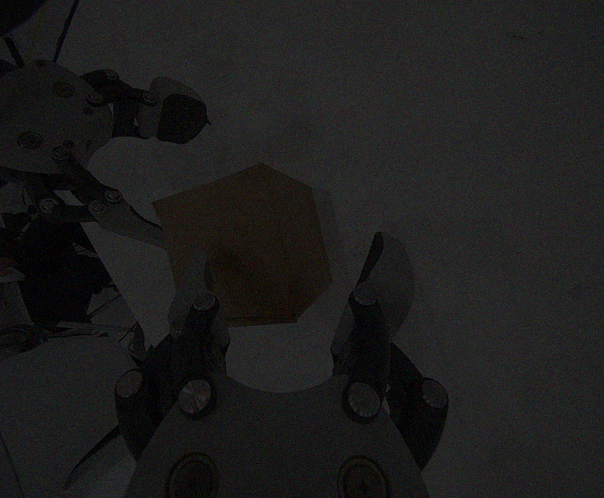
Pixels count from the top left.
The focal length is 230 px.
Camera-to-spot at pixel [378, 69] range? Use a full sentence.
The range from the camera to the spot at pixel [378, 69] is 15.5 centimeters.

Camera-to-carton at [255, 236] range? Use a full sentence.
The carton at [255, 236] sits 12.0 centimeters from the camera.

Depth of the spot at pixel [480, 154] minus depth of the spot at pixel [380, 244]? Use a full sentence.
From the viewpoint, the spot at pixel [480, 154] is farther than the spot at pixel [380, 244] by approximately 3.0 centimeters.

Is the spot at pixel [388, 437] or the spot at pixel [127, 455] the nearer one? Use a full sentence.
Between the spot at pixel [127, 455] and the spot at pixel [388, 437], the nearer to the camera turns out to be the spot at pixel [388, 437].

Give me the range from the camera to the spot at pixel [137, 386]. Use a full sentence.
The distance from the camera to the spot at pixel [137, 386] is 6.6 centimeters.

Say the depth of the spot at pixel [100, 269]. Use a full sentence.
Measured from the camera, the spot at pixel [100, 269] is 79.2 centimeters away.

